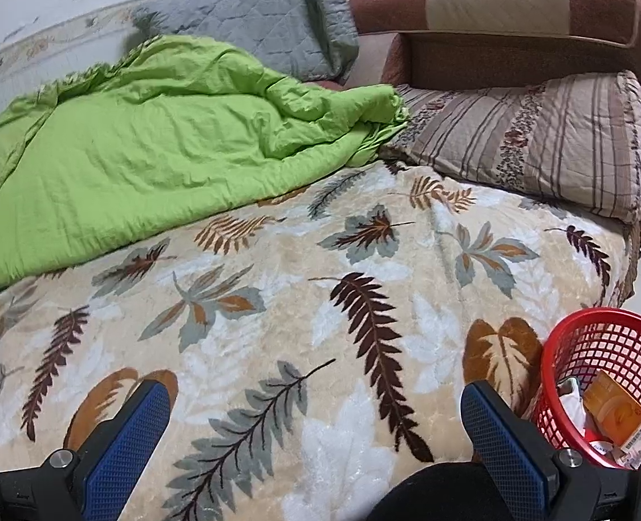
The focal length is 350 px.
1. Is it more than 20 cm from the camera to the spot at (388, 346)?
Yes
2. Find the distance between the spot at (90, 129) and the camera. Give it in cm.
About 62.3 cm.
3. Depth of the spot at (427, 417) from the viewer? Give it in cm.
Roughly 24.8 cm.
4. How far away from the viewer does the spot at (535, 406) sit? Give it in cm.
It's roughly 25.1 cm from the lens.
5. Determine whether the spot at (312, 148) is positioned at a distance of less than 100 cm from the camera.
Yes
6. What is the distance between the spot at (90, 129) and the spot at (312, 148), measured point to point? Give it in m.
Close to 0.513 m.
